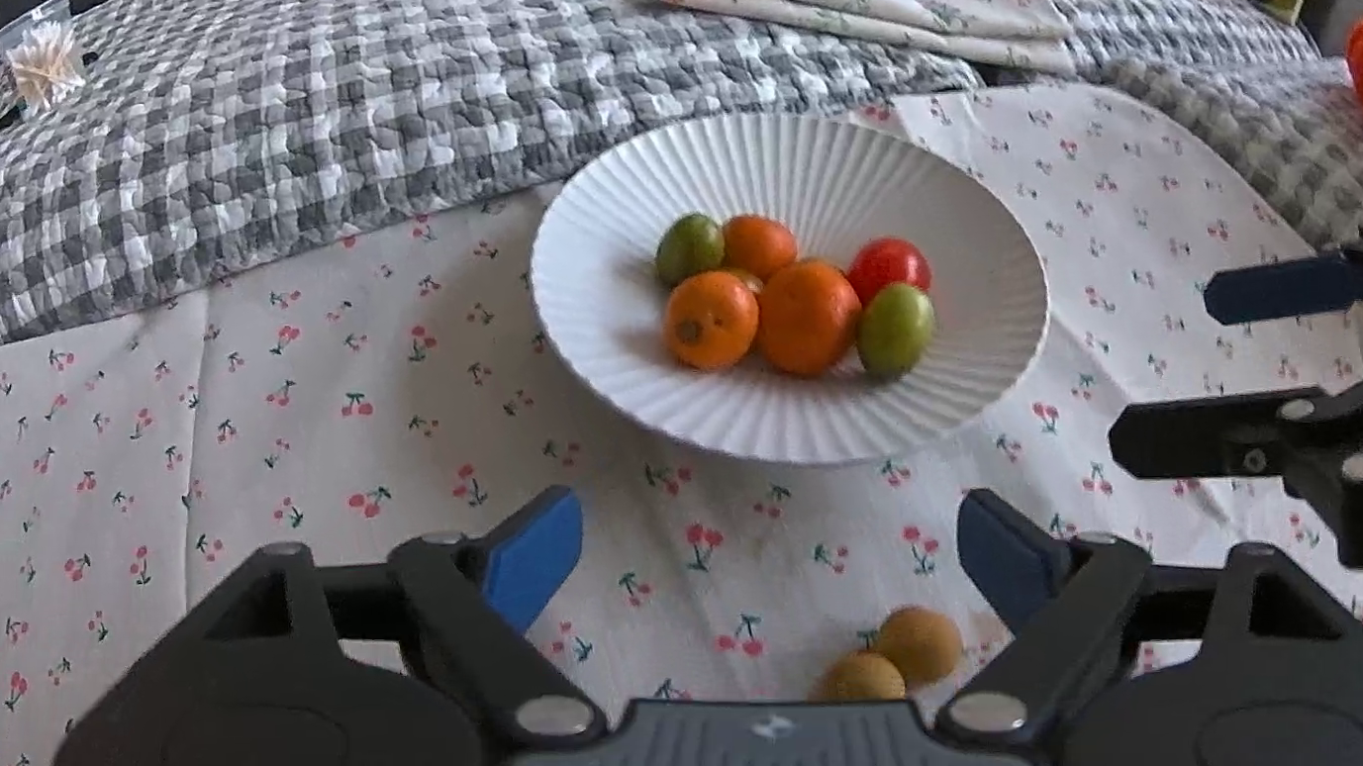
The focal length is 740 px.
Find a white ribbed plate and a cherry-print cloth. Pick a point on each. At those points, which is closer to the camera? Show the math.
White ribbed plate: pixel (623, 216), depth ≈ 32.3 cm
Cherry-print cloth: pixel (286, 414), depth ≈ 26.1 cm
Compare the depths: 26.1 < 32.3
Closer to the camera: cherry-print cloth
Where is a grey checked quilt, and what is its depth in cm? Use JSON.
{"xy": [286, 97], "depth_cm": 32.5}
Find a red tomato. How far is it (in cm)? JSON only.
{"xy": [887, 267], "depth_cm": 29.1}
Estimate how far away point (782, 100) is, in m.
0.410
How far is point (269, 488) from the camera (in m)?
0.237
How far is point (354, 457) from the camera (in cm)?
25.2
